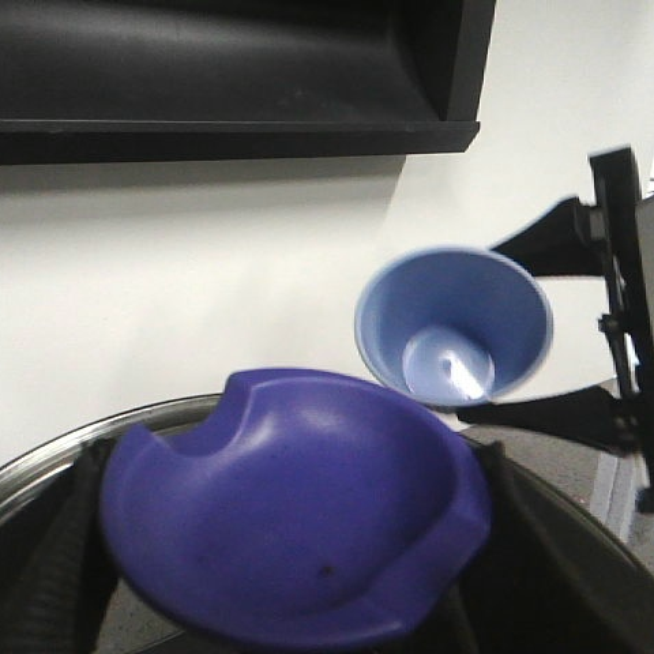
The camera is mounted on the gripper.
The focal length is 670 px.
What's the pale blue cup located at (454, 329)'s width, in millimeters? 88 millimeters
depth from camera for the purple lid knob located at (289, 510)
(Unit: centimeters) 10.1 centimeters
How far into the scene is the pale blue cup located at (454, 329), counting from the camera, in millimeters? 348 millimeters
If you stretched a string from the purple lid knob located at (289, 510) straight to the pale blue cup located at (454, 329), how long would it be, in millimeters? 261 millimeters
